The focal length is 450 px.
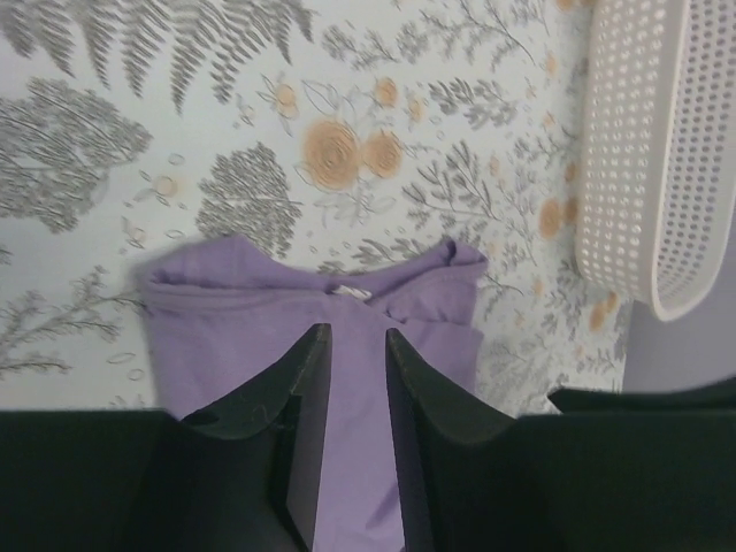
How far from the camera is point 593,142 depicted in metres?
0.422

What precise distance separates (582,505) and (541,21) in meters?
0.436

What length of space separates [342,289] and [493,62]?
0.710 ft

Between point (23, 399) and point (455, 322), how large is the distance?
272 millimetres

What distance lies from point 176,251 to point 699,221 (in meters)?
0.599

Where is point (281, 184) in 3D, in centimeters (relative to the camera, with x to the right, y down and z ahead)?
(-4.3, -5.2, 24.6)

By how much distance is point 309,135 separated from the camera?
253 mm

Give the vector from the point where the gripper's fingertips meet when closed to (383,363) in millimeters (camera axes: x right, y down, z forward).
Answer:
(18, 40, 164)

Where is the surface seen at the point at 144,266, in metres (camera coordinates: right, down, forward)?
(-0.100, -0.007, 0.209)

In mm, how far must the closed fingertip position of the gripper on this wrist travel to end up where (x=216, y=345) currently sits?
117

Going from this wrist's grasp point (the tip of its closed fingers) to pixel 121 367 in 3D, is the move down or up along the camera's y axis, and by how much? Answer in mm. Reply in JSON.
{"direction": "down", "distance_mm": 23}

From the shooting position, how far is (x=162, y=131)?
204 millimetres

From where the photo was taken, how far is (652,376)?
642 mm

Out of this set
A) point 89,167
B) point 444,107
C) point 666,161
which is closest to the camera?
point 89,167

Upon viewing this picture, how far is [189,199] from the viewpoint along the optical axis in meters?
0.217

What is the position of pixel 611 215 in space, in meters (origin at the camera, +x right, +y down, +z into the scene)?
(0.236, -0.060, 0.418)

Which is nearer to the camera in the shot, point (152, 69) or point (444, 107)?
point (152, 69)

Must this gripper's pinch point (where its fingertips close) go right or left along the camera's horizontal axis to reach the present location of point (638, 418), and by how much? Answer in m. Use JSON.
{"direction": "right", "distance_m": 0.022}

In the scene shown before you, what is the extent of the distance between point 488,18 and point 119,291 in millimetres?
312

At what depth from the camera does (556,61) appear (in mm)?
396

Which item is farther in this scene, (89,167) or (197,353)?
(197,353)

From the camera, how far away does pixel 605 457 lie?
0.031 metres

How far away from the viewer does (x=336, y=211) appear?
273 millimetres

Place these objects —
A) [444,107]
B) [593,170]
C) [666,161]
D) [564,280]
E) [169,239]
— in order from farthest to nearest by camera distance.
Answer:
[564,280]
[593,170]
[666,161]
[444,107]
[169,239]

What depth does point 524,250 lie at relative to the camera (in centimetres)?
41.4

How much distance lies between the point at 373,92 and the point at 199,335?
0.175 meters

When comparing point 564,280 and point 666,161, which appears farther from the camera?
point 564,280
